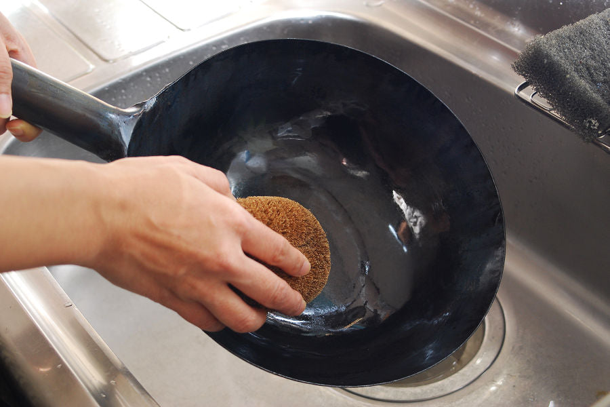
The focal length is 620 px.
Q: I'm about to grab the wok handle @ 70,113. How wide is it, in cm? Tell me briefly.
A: The physical width of the wok handle @ 70,113 comes out to 3.3cm.
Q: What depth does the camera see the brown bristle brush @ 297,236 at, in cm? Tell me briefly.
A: The brown bristle brush @ 297,236 lies at roughly 44.5cm from the camera.
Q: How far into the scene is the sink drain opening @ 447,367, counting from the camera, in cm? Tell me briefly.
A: From the viewpoint of this photo, the sink drain opening @ 447,367 is 56.3cm away.
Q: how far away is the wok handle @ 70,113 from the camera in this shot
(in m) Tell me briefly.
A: The range from the camera to the wok handle @ 70,113 is 0.407m.
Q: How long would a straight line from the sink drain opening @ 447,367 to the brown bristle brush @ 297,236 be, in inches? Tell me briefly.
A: Straight-line distance, the sink drain opening @ 447,367 to the brown bristle brush @ 297,236: 8.6in.
